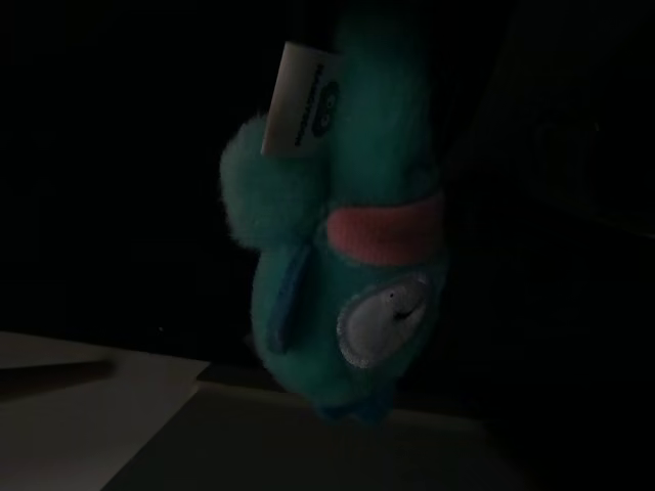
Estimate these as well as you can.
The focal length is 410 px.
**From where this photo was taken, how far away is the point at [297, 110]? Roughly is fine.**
3in

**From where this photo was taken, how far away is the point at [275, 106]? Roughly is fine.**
3in

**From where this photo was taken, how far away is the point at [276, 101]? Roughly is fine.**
3in

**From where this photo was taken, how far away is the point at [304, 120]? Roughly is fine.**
3in

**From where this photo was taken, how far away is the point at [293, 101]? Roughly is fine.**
3in

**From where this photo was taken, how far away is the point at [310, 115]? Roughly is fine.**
3in

